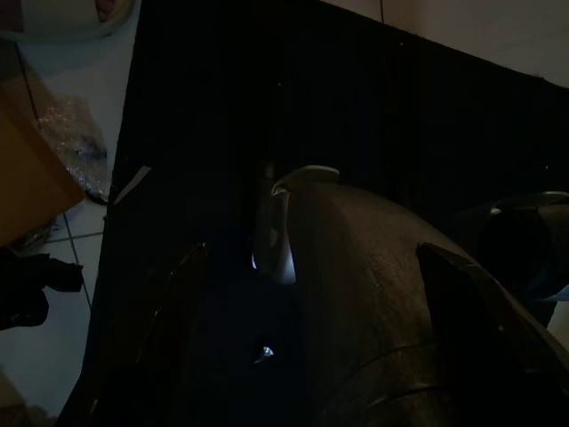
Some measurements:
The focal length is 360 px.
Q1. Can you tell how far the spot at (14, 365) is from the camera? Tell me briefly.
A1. Depth: 63.3 centimeters.

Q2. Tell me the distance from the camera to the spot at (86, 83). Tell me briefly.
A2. 57.0 centimeters, roughly.

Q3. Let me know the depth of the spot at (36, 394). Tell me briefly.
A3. About 64.9 centimeters from the camera.

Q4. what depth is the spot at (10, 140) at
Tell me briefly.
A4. 46.5 centimeters from the camera.

